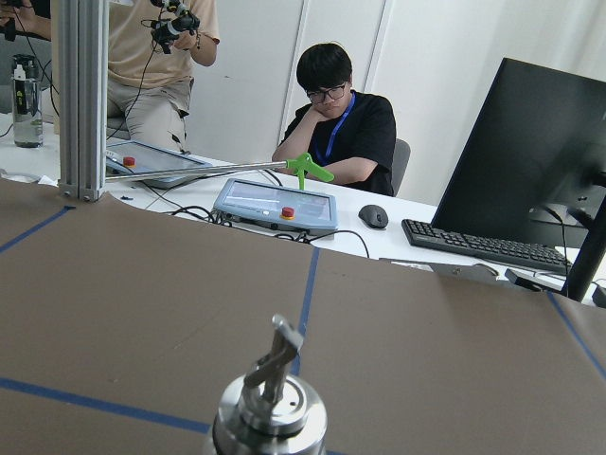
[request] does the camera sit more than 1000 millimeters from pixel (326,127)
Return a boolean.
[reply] true
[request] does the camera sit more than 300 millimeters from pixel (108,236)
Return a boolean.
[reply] true
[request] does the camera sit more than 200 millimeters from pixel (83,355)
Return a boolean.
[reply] true
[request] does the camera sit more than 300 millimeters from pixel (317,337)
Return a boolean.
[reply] true
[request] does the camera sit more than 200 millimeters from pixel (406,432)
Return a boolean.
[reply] true
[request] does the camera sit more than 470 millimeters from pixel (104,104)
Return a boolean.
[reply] true
